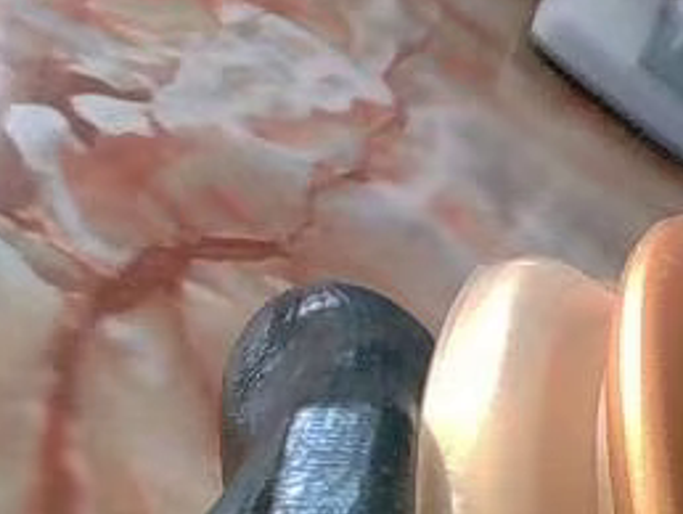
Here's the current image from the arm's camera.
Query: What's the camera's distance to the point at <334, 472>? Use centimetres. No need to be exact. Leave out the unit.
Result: 7
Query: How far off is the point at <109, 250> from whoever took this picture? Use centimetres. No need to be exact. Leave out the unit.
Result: 31
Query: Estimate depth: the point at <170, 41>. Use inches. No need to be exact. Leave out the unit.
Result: 17
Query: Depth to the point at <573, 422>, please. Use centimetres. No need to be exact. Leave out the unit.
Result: 8
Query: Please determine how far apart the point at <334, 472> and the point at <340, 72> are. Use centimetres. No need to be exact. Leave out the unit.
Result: 43
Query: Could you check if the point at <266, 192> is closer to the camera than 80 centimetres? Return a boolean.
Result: true
